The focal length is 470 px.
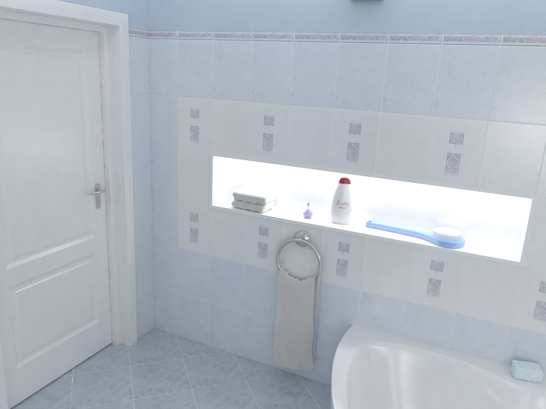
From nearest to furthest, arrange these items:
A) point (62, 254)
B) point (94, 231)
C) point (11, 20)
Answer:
1. point (11, 20)
2. point (62, 254)
3. point (94, 231)

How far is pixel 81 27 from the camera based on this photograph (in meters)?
2.54

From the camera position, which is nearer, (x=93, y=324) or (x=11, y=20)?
(x=11, y=20)

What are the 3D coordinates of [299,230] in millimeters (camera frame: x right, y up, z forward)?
(158, -151, 2766)

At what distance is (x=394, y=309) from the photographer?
2.62 meters

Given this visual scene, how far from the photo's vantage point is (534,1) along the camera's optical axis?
2042mm

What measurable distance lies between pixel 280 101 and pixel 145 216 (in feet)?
4.01

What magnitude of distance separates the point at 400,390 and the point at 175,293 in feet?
5.27

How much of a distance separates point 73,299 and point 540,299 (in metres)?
2.56

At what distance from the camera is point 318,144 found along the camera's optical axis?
260 cm

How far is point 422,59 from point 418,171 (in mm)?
546

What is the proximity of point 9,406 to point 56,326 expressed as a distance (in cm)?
46

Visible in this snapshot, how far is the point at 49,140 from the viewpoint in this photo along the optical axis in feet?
8.29

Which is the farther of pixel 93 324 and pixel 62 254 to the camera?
pixel 93 324

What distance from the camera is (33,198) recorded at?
2489 mm

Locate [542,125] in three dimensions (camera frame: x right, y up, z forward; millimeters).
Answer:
(1213, 354, 2128)

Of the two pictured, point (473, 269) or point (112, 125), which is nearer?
point (473, 269)

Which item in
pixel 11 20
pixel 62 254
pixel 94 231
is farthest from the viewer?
pixel 94 231

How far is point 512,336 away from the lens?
238cm

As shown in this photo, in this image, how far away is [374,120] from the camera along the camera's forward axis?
2.44m

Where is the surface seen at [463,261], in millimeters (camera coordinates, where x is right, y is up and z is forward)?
(969, -291, 2405)

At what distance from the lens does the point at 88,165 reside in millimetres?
2799

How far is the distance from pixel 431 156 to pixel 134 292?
2065 millimetres
